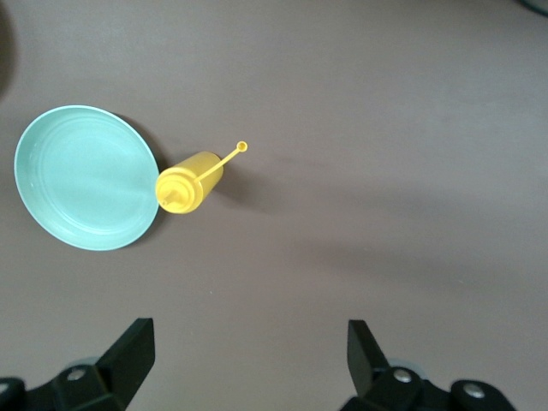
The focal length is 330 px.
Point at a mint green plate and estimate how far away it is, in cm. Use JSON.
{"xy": [86, 170], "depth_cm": 46.0}
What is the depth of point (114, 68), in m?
0.43
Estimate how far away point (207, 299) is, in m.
0.52
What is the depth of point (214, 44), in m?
0.42
